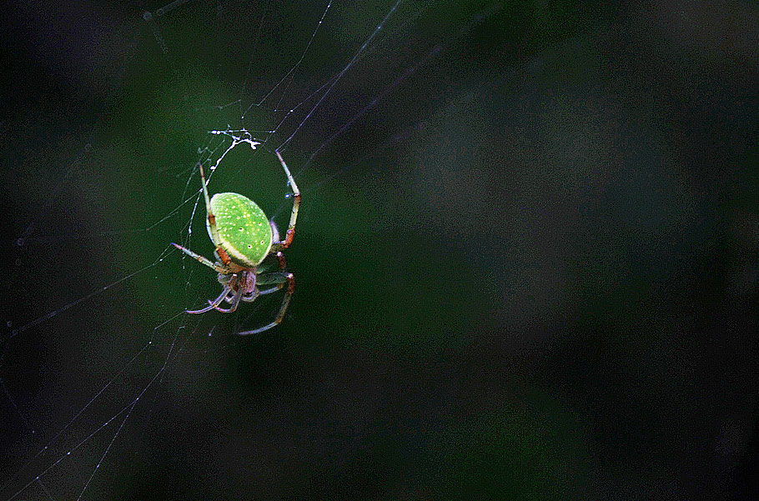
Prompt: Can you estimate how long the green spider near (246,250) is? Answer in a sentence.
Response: Measured along its longest side, the green spider near (246,250) is about 19 millimetres.

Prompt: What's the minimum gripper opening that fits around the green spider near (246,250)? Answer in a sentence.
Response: Edge to edge, the green spider near (246,250) spans 12 millimetres.

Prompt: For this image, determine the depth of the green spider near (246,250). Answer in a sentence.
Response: The range from the camera to the green spider near (246,250) is 65 millimetres.

